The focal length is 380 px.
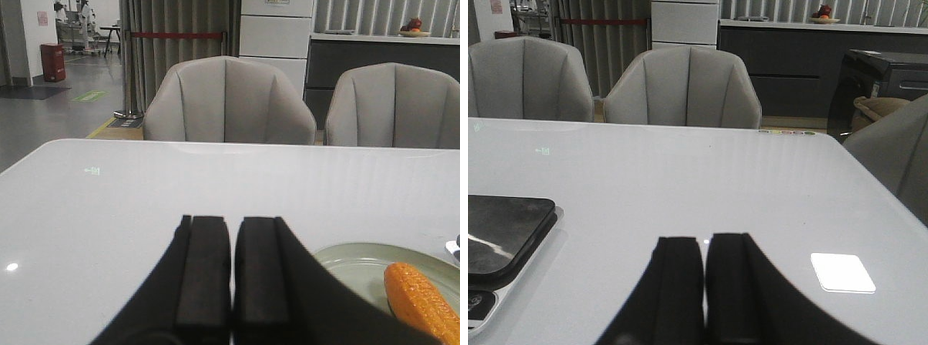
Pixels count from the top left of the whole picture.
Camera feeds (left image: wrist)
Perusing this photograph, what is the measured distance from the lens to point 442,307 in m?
0.324

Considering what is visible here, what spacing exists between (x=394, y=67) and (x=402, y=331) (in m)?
1.267

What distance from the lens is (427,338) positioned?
6.4 cm

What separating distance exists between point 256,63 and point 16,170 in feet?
2.409

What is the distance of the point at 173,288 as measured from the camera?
0.080 meters

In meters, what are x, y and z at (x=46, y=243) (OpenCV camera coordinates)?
(-0.225, 0.086, 0.476)

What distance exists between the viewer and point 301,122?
41.32 inches

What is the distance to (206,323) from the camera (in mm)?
73

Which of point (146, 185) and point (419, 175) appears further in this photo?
point (419, 175)

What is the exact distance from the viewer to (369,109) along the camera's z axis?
3.744 ft

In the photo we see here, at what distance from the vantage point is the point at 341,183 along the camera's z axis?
0.676 meters

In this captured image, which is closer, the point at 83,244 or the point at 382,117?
the point at 83,244

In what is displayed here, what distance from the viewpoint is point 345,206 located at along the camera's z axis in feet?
1.956

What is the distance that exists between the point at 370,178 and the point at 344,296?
67.5 cm

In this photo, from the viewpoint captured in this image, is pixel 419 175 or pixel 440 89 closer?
pixel 419 175

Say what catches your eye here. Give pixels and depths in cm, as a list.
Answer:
- plate (356, 264): 43.5 cm
- corn (428, 303): 32.9 cm

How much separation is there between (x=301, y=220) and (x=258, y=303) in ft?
1.568

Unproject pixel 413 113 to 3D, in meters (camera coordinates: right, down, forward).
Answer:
(0.557, -0.179, 1.142)
